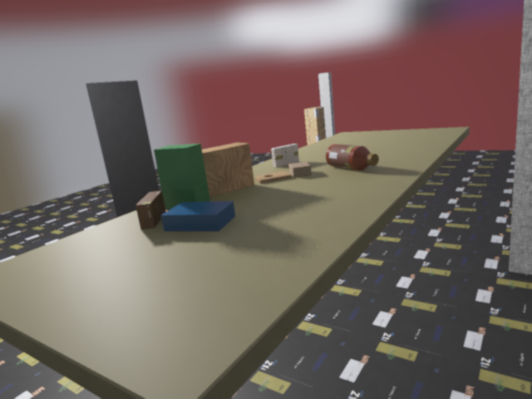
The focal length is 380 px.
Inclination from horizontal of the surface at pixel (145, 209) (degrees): 90°
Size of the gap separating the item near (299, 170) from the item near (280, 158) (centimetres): 11 cm
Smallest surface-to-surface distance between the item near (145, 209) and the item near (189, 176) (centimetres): 2 cm
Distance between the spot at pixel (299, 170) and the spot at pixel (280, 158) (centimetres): 17 cm
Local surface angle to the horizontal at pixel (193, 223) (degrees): 90°
